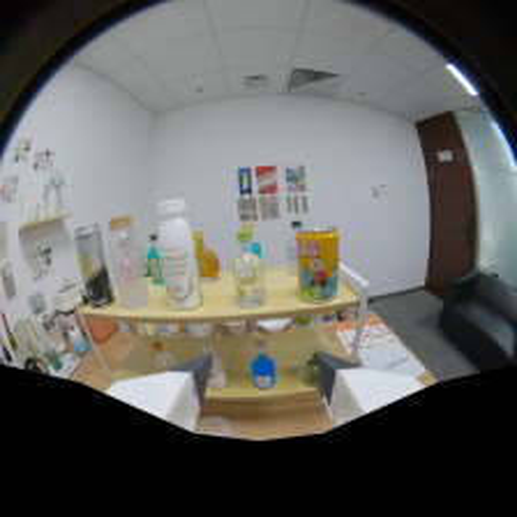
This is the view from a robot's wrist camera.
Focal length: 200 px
How wide is the yellow can near (317, 264) where the fingers would close on it in mm? -> 50
How far from the camera would you say the yellow can near (317, 264) is in mm? -> 237
Give the 3D distance separating the yellow can near (317, 264) and the white bottle near (176, 255). (in mm) -> 175
